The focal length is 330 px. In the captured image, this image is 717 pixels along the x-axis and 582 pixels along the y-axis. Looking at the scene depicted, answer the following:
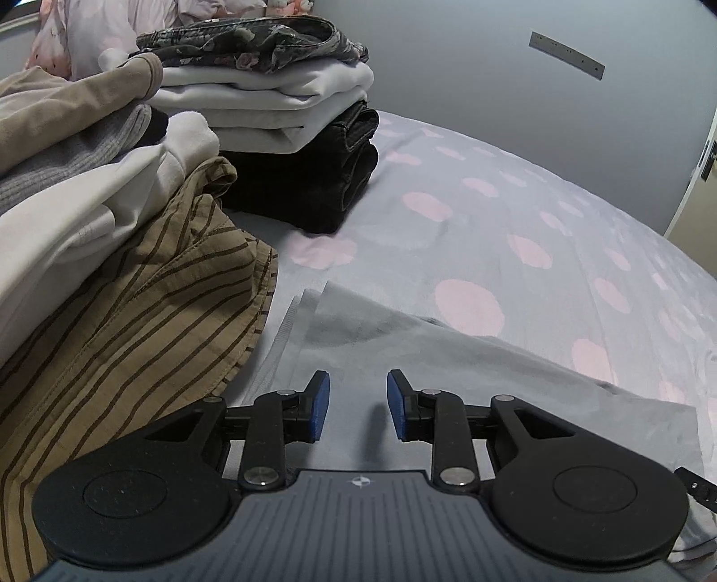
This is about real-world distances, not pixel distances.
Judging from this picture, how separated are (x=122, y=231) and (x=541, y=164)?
5.823 feet

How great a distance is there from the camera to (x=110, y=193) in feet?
0.326

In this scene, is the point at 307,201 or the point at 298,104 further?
the point at 307,201

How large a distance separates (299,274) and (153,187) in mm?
155

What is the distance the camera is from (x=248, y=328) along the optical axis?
0.178 m

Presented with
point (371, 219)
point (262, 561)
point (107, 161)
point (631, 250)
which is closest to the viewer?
point (262, 561)

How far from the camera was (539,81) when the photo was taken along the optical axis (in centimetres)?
119.2

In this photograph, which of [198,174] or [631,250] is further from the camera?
[631,250]

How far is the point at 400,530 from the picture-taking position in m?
0.046

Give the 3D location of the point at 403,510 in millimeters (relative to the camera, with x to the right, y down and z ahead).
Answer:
(8, 38, 51)

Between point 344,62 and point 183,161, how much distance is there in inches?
7.85

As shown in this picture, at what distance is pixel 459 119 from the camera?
56.97 inches

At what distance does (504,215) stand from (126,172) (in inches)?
18.64

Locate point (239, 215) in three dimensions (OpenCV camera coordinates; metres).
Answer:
(-0.126, -0.086, 0.325)

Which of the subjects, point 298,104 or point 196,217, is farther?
point 298,104

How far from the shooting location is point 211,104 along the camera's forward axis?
0.210 meters

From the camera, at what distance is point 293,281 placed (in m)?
0.268

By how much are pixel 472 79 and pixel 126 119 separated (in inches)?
66.50

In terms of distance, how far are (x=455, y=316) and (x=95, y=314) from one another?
254 mm

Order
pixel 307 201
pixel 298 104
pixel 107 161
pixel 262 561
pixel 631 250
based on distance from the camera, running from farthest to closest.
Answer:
pixel 631 250 → pixel 307 201 → pixel 298 104 → pixel 107 161 → pixel 262 561

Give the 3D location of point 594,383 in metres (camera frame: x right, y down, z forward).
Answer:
(0.213, 0.077, 0.242)

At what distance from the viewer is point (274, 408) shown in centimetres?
9.2

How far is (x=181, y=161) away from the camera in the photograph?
0.151 m
